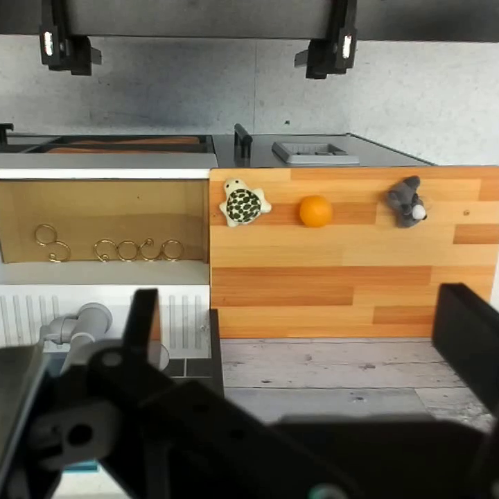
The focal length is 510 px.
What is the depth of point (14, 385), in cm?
10.2
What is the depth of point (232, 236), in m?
0.700
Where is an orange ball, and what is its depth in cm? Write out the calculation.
Pixel: (314, 211)
Opposite edges: (297, 211), (333, 211)
Apparent size = 333 - 297 = 36 px
Actual size ≈ 4.6 cm
Depth = focal length * actual size / apparent size = 510 * 4.6 / 36 = 65.2 cm
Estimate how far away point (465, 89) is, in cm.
117.1
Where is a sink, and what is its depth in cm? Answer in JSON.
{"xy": [96, 159], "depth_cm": 75.8}
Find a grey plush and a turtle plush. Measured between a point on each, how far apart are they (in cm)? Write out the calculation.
Grey plush: at (405, 202), depth ≈ 65.1 cm
Turtle plush: at (244, 202), depth ≈ 67.2 cm
Offset in the image plane ≈ 20.5 cm
Depth offset = 67.2 - 65.1 = 2.1 cm
Straight-line distance = sqrt(offset in the image plane^2 + depth offset^2) = sqrt(20.5^2 + 2.1^2) = 20.6 cm
